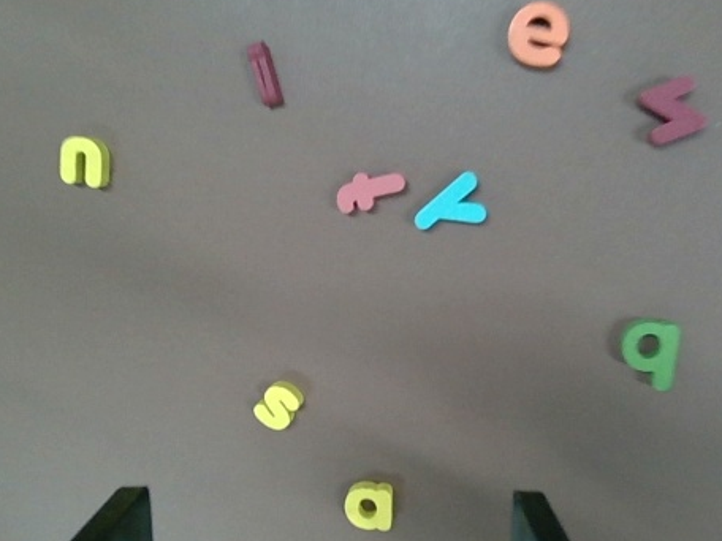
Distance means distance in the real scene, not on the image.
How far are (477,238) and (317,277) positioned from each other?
0.270 ft

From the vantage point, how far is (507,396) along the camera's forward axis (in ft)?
0.995

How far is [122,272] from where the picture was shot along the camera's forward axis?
0.333 metres

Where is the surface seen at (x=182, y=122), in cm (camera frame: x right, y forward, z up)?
(-8.9, 31.1, 7.4)

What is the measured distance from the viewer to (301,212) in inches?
12.09

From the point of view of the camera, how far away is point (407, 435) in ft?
1.042

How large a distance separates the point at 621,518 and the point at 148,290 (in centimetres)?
27.3

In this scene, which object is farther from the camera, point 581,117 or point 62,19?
point 62,19

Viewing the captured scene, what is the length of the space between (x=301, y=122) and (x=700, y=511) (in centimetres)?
27.4

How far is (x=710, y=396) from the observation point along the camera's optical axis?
284mm

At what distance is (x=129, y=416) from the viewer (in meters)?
0.349

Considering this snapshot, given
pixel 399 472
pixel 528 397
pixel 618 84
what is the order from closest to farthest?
pixel 618 84 < pixel 528 397 < pixel 399 472

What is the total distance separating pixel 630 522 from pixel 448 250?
167 millimetres

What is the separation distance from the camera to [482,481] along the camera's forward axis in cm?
31.4

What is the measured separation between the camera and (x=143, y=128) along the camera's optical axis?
0.316m

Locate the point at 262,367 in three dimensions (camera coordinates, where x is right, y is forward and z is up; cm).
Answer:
(-5.3, 32.7, -5.2)

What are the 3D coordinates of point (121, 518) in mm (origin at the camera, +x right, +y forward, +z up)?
(-52, 132, -54)

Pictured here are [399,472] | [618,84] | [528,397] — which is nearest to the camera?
[618,84]

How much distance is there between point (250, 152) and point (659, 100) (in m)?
0.189

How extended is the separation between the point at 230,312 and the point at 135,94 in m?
0.121

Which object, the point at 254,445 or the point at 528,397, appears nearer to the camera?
the point at 528,397

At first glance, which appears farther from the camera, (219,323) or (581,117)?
(219,323)

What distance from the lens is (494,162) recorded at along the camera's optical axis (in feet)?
0.933
